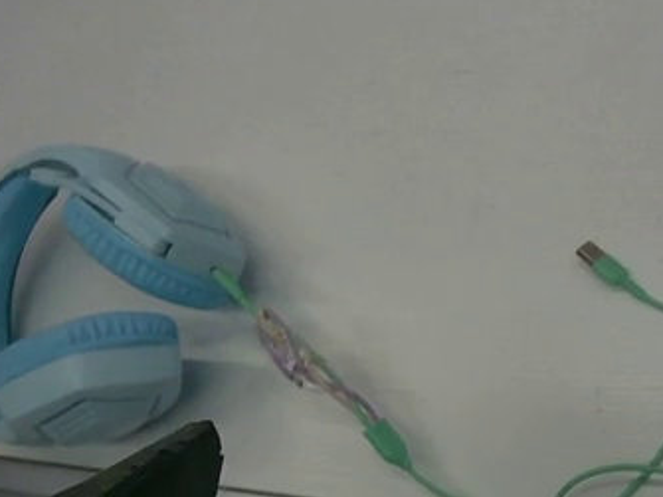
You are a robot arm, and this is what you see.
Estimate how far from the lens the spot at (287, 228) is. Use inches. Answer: 20.0 inches
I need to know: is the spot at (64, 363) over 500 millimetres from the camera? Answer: no
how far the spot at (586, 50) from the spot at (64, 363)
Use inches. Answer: 13.4 inches
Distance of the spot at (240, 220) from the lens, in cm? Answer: 52.6 centimetres
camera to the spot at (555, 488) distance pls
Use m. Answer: 0.376 metres
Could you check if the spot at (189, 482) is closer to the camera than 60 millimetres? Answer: no
